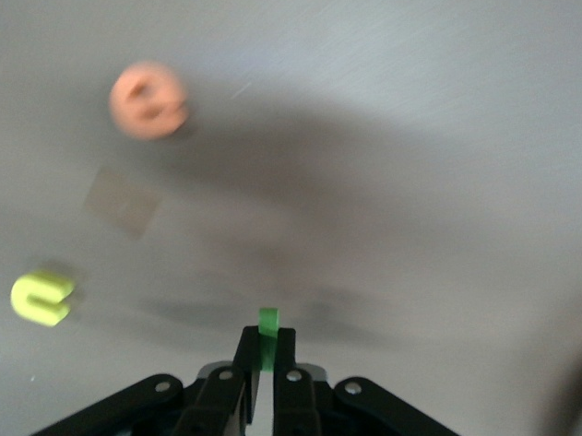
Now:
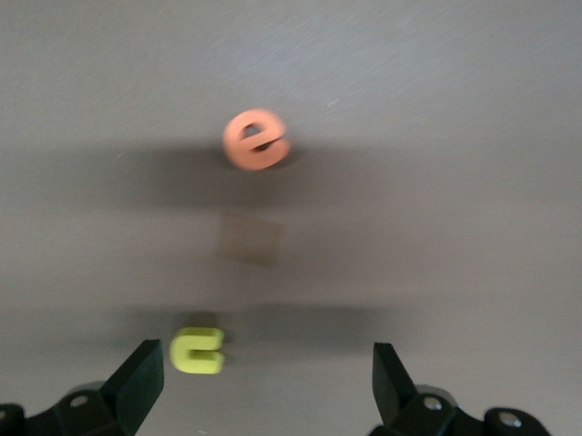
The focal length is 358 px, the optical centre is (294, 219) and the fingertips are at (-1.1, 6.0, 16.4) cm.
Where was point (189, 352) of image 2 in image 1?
[30, 297]
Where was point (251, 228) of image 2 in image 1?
[125, 195]
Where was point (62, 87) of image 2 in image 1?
out of view
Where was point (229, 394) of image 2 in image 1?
[66, 349]
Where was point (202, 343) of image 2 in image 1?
[47, 292]
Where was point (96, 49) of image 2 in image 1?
out of view
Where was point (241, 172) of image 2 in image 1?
[123, 136]
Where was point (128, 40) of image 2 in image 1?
out of view
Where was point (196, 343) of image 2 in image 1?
[41, 290]
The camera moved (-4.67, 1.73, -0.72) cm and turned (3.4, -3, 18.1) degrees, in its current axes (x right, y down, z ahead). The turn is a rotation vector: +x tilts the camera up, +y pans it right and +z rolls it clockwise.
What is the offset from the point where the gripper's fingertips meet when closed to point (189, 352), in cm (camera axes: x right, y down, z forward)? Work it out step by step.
Same point in image 1: (30, 297)
Lens distortion: small
Corrected for the turn = (30, 297) rotated by (-3.4, 3, -18.1) degrees = (92, 391)
Shift in x = 92 − 189 = -97 px
Pixels from centre = 92 − 294 = -202 px
Depth = (focal length × move right − pixels from centre × move ahead) ÷ shift = (358 × (-4.67) − (-202) × (-0.72)) ÷ (-97) = (-1671.86 − 145.44) ÷ (-97) = -1817.3 ÷ (-97) = 18.7 cm
Right of the camera = (x − centre x) × depth ÷ focal length = (189 − 294) × 18.7 ÷ 358 = -5.5 cm
Down from the camera = (y − centre y) × depth ÷ focal length = (352 − 219) × 18.7 ÷ 358 = 6.9 cm
Offset = (right, down, depth) − fingertips = (-5.5, 6.9, 18.7) − (-1.1, 6.0, 16.4) = (-4.4, 0.9, 2.3) cm
If I closed now, would that point be between the fingertips? no
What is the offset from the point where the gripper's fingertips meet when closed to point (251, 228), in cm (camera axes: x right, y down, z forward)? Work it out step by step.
Same point in image 1: (125, 195)
Lens distortion: small
Corrected for the turn = (125, 195) rotated by (-3.4, 3, -18.1) degrees = (151, 266)
Shift in x = 151 − 251 = -100 px
Pixels from centre = 151 − 294 = -143 px
Depth = (focal length × move right − pixels from centre × move ahead) ÷ shift = (358 × (-4.67) − (-143) × (-0.72)) ÷ (-100) = (-1671.86 − 102.96) ÷ (-100) = -1774.82 ÷ (-100) = 17.7 cm
Right of the camera = (x − centre x) × depth ÷ focal length = (251 − 294) × 17.7 ÷ 358 = -2.1 cm
Down from the camera = (y − centre y) × depth ÷ focal length = (228 − 219) × 17.7 ÷ 358 = 0.4 cm
Offset = (right, down, depth) − fingertips = (-2.1, 0.4, 17.7) − (-1.1, 6.0, 16.4) = (-1.0, -5.6, 1.3) cm
If I closed now, would that point be between the fingertips? no
